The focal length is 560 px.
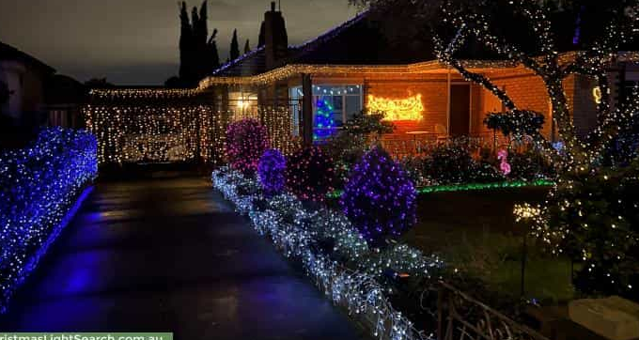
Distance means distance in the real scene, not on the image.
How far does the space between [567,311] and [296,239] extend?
16.8 feet

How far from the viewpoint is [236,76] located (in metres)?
23.8

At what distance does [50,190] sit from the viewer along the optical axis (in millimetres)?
8925

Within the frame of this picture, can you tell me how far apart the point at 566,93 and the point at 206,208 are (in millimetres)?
10743

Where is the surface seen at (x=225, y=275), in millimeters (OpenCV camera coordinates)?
(-1284, 1436, 7585)

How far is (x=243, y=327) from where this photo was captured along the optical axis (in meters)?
5.73

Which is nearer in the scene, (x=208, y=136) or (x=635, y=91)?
(x=635, y=91)

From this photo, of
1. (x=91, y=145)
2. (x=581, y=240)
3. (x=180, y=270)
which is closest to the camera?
(x=581, y=240)

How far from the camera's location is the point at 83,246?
31.3 feet

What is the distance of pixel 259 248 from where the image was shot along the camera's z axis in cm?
907

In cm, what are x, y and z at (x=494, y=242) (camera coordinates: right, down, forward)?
(267, 111, 858)

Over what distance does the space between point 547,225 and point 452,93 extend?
15872 millimetres

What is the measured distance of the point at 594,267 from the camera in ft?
14.2

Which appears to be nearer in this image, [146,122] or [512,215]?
[512,215]

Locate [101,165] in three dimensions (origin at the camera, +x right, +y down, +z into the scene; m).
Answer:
(-7.82, -0.15, 19.86)

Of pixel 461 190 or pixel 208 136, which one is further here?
pixel 208 136

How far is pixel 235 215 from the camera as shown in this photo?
1215 centimetres

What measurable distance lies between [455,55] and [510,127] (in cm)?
634

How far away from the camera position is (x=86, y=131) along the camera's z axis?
18.3 metres

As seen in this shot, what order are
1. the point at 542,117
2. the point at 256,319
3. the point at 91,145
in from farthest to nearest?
the point at 91,145, the point at 542,117, the point at 256,319

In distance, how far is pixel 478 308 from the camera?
4.21 metres

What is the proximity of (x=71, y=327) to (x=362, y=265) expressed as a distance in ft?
10.4

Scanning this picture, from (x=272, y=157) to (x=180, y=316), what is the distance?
6.97 metres
